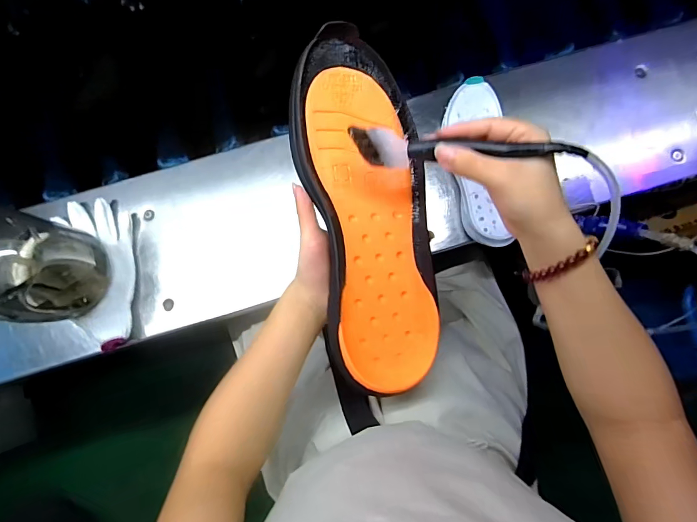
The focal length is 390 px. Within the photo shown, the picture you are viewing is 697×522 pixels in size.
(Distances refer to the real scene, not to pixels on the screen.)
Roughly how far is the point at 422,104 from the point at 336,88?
272 millimetres

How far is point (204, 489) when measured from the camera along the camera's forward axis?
297mm

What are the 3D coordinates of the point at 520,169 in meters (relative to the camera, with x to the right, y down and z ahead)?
(0.126, -0.067, 0.283)

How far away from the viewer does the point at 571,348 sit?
1.050ft

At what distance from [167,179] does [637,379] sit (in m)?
0.602

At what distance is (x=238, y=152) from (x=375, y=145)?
31.5cm

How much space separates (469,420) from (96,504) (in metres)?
1.389

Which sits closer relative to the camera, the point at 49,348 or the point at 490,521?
the point at 490,521

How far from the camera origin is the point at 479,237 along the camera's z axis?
0.541 m

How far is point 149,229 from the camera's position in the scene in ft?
1.919

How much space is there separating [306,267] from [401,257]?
0.093m

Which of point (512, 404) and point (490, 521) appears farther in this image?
point (512, 404)

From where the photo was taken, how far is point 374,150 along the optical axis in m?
0.330

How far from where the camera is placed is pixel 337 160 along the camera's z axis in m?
0.368

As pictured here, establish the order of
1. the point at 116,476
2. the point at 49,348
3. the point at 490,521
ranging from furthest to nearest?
the point at 116,476
the point at 49,348
the point at 490,521

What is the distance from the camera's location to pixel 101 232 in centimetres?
56.5

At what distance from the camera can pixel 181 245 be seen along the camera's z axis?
59.7 centimetres

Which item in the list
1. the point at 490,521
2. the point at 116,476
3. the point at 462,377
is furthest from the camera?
the point at 116,476

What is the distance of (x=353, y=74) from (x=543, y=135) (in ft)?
0.586

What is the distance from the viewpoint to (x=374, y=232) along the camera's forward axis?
375 mm

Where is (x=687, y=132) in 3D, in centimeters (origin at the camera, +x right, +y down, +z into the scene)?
(49.9, -19.0, 56.3)

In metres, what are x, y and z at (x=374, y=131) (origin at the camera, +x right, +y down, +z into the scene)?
(0.021, -0.106, 0.319)

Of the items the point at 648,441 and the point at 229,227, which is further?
the point at 229,227
